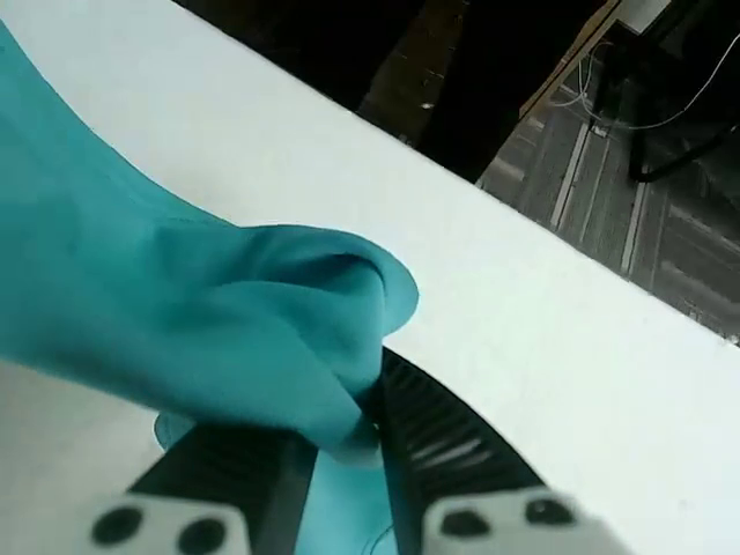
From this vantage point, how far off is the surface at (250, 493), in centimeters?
Approx. 8.3 centimeters

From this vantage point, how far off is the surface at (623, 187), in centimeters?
Approx. 152.1 centimeters

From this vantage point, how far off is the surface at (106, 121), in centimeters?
Approx. 36.5 centimeters

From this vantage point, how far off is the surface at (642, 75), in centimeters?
Approx. 178.0 centimeters

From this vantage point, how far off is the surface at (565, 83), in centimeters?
Approx. 164.6 centimeters

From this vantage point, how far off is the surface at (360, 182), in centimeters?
Approx. 41.1 centimeters

